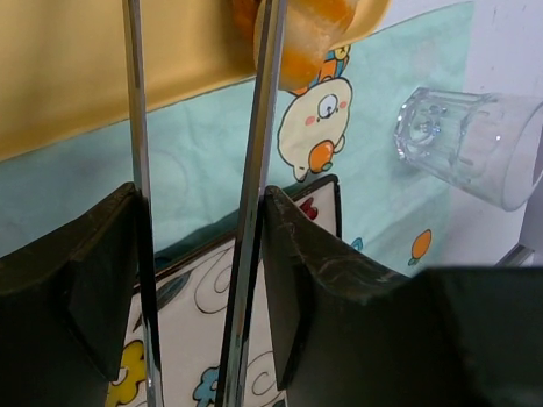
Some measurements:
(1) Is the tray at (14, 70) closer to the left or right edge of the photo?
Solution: Left.
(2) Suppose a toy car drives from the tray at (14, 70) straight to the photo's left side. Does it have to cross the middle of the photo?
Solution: No.
